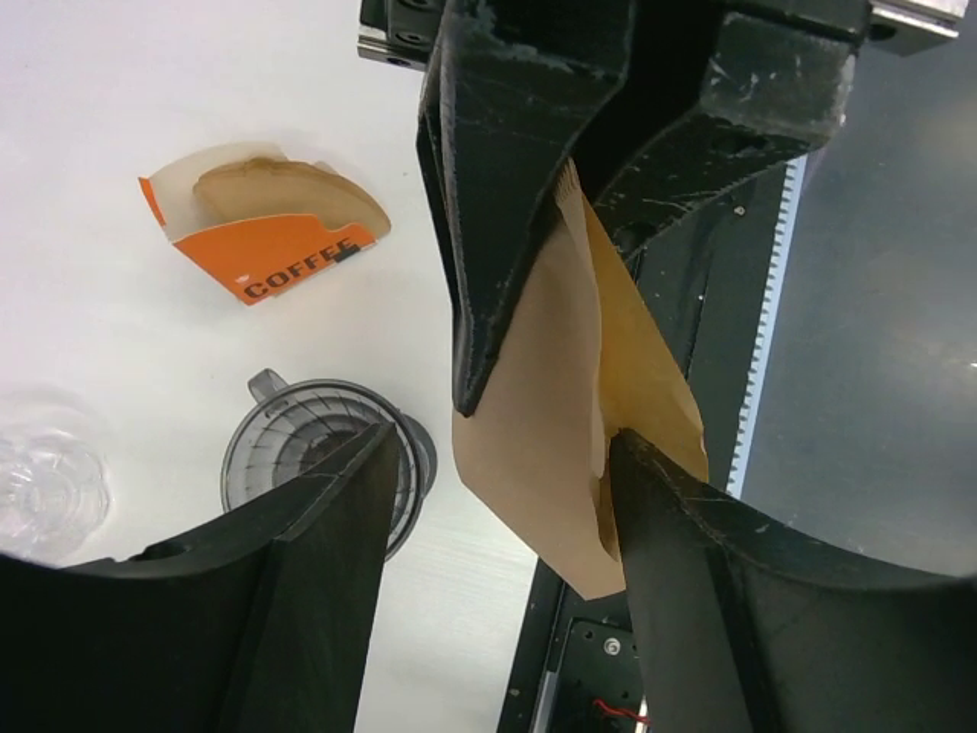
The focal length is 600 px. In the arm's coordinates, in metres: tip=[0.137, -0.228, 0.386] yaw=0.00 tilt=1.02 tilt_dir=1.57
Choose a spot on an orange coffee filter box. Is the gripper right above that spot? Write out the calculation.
Orange coffee filter box: at (266, 220)
Where the gripper would land: (500, 445)
Offset right in the picture ≈ -0.168 m
Offset up in the picture ≈ 0.165 m
Picture right, in the arm's axes = (cos(yaw), sin(yaw)) = (cos(0.00), sin(0.00)) = (1.000, 0.000)
Picture up, in the arm's axes = (-sin(yaw), cos(yaw)) = (0.000, 1.000)
Move = offset right × picture right + offset up × picture up = -0.168 × (1.000, 0.000) + 0.165 × (0.000, 1.000) = (-0.168, 0.165) m
Goal = tip + move = (0.137, -0.228) + (-0.168, 0.165) = (-0.031, -0.063) m
Distance to move = √((-0.168)² + 0.165²) = 0.235 m
Lined up (within 0.02 m)? 0.235 ≥ 0.02, so no
